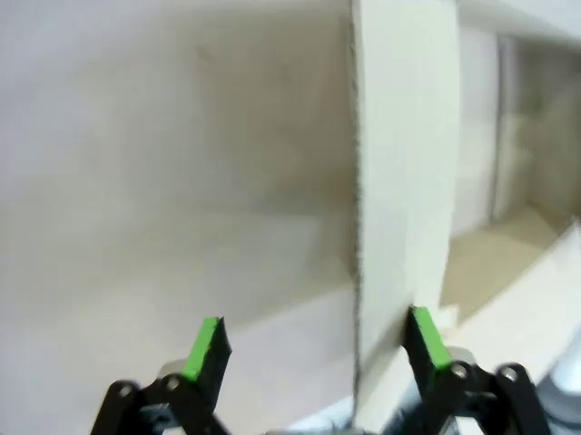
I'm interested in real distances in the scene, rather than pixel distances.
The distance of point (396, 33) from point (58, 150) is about 0.186m.
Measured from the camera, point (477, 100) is 0.311m away.
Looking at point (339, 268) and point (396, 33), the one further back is point (339, 268).
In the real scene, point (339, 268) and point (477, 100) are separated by 0.246m, point to point.
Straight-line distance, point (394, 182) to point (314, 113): 0.146m.
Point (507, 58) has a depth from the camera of 0.311m.
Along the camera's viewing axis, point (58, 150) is 0.155m out.
